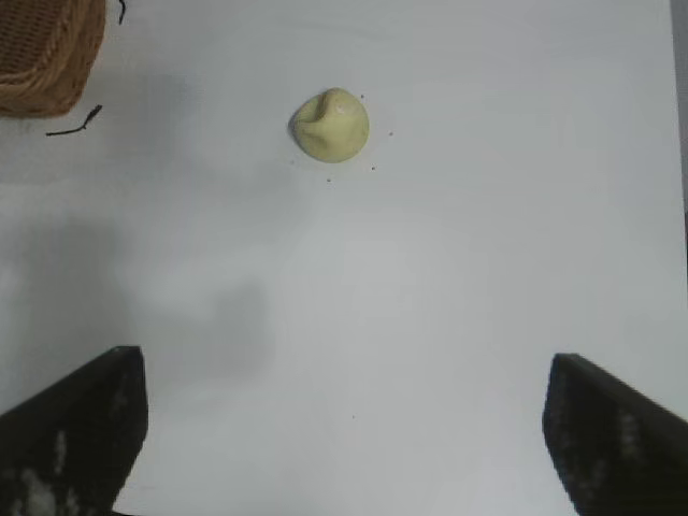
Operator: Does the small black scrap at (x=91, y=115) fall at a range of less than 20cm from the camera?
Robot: No
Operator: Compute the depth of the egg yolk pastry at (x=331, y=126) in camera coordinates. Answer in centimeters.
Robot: 41.6
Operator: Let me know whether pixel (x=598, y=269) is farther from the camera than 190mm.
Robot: Yes
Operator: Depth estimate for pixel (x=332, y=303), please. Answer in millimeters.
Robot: 402
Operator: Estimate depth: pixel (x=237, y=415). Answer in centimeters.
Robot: 37.1
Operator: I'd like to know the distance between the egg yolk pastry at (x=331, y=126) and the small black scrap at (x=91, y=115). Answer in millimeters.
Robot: 200
